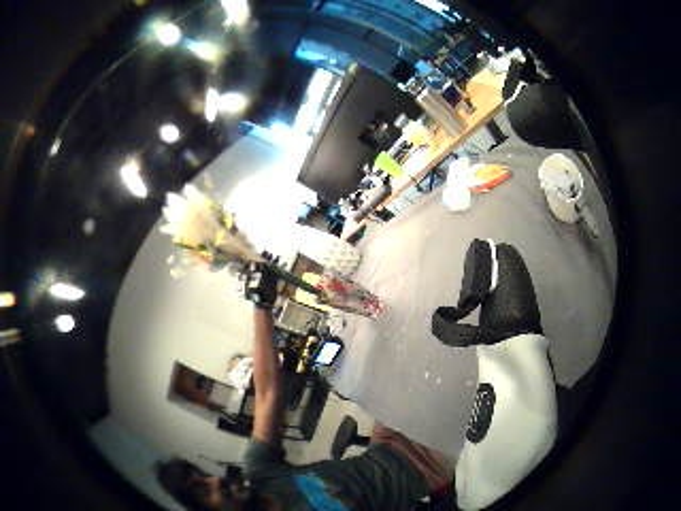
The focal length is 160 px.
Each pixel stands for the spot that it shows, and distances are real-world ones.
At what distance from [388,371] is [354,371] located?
0.168 meters

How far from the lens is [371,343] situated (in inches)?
19.81

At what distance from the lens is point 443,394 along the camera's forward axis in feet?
0.716

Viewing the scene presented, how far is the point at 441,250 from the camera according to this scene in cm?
39.0

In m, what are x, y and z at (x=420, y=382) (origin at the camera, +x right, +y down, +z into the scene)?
(0.199, 0.252, 0.282)

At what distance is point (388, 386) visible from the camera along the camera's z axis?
13.98 inches

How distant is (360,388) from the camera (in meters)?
0.441

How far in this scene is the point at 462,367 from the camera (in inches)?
8.45

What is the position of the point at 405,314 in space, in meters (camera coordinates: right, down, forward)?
(0.214, 0.133, 0.427)

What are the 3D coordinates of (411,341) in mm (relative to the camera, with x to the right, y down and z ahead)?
(207, 188, 363)

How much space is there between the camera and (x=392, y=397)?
1.063 ft

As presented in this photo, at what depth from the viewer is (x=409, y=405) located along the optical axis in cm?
26.8

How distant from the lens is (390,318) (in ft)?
1.563
